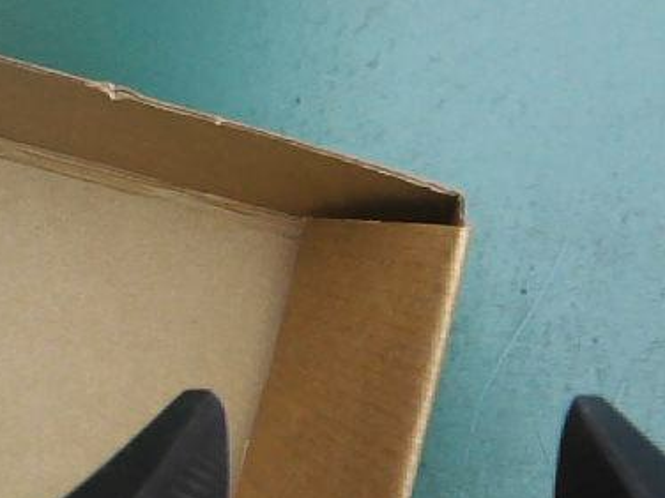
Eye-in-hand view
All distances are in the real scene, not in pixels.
Q1. What's the as-the-crow-flies distance from the spot at (480, 181) to the spot at (303, 350)? A rough figure will do. Write numbers in words.
A1. Nine centimetres.

Q2. What's the depth to the spot at (480, 181)? A rough figure will do. Write numbers in words.
A2. Thirty-three centimetres.

Q3. Work out how far the spot at (370, 309) is from the spot at (439, 341). A rough figure will do. Write numbers in words.
A3. Four centimetres.

Q4. In terms of distance from the camera, by what margin does the spot at (303, 350) exceed the spot at (439, 341)? A rough figure will do. Write numbers in words.
A4. Eight centimetres.

